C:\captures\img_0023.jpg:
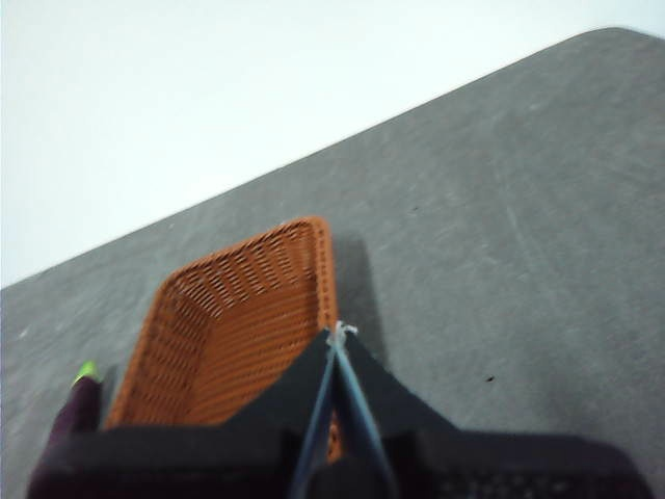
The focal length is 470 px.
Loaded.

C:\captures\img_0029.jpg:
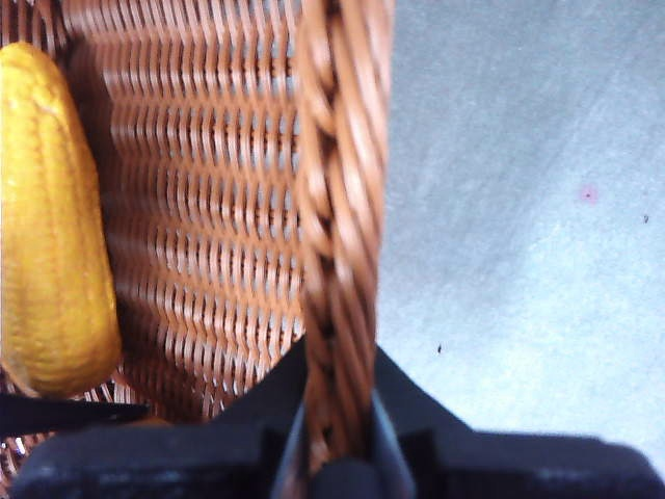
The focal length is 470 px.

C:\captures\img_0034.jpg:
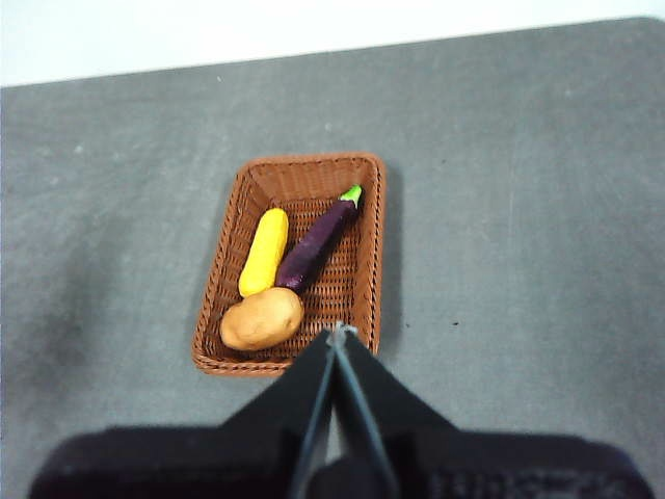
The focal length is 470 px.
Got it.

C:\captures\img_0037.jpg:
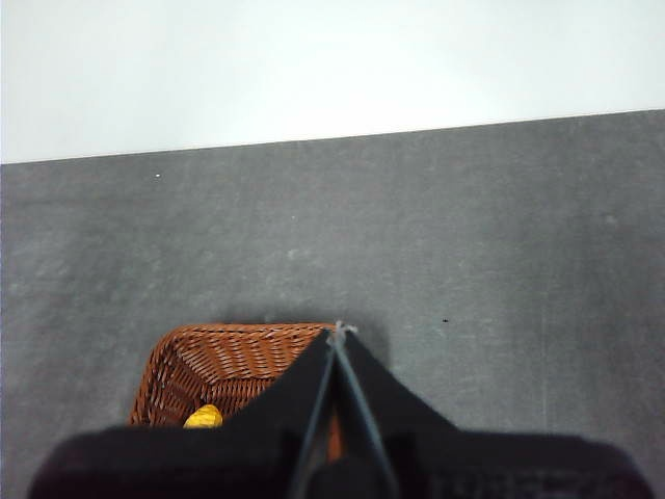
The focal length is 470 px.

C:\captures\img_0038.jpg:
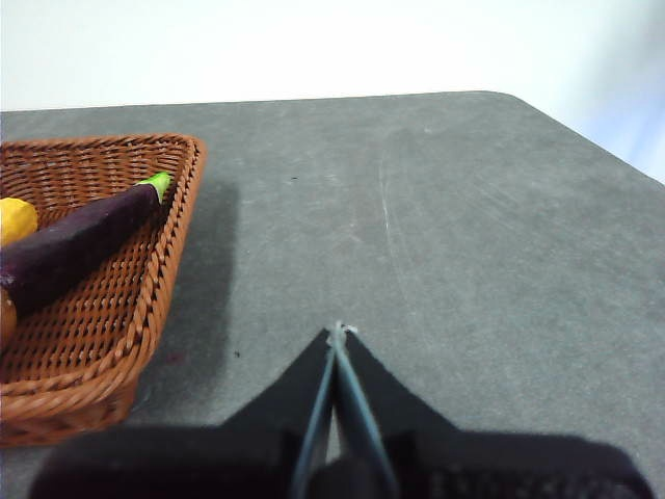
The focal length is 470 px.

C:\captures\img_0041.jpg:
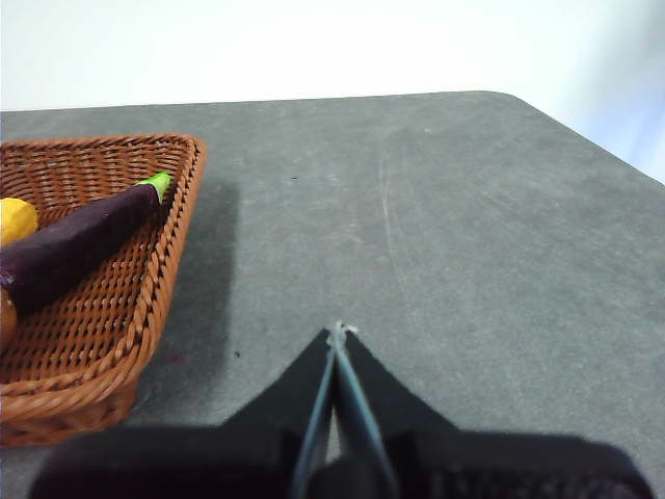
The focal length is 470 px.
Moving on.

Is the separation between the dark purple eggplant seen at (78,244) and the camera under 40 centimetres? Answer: yes
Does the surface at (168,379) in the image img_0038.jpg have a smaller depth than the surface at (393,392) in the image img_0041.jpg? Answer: no
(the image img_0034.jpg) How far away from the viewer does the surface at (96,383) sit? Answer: 53.6 centimetres
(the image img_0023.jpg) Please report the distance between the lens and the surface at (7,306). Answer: 76.3 centimetres
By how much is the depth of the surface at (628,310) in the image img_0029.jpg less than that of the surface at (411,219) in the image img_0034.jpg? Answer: 30.1 centimetres
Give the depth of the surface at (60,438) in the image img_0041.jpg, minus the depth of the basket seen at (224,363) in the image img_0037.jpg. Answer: -21.7 centimetres
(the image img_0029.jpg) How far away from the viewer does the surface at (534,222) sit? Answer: 29.4 centimetres
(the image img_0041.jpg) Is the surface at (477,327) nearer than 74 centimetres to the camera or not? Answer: yes
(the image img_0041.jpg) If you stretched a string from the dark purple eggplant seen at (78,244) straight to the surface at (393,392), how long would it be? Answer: 27.8 centimetres
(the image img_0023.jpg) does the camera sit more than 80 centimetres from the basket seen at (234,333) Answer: no
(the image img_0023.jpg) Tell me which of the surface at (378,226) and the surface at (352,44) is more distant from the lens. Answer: the surface at (352,44)
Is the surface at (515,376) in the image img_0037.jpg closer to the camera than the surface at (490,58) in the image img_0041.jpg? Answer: yes
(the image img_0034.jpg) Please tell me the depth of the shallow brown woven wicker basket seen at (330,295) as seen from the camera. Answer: 54.8 centimetres
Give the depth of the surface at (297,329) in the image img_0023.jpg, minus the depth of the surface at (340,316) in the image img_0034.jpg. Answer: -10.5 centimetres
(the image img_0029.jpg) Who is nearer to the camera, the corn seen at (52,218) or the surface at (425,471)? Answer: the surface at (425,471)
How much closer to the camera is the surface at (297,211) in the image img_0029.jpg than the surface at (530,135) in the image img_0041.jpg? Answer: 43.9 centimetres
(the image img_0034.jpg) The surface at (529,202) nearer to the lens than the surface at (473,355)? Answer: no
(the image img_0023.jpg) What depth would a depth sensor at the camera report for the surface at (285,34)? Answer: 65.8 centimetres
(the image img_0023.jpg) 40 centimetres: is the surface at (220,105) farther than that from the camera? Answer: yes
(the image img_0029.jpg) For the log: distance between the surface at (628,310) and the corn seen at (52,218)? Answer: 31.9 centimetres
